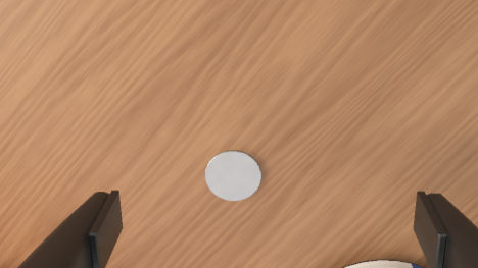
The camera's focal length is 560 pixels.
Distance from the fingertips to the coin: 7.2 cm.
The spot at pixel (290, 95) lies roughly 7.0 cm from the fingertips.
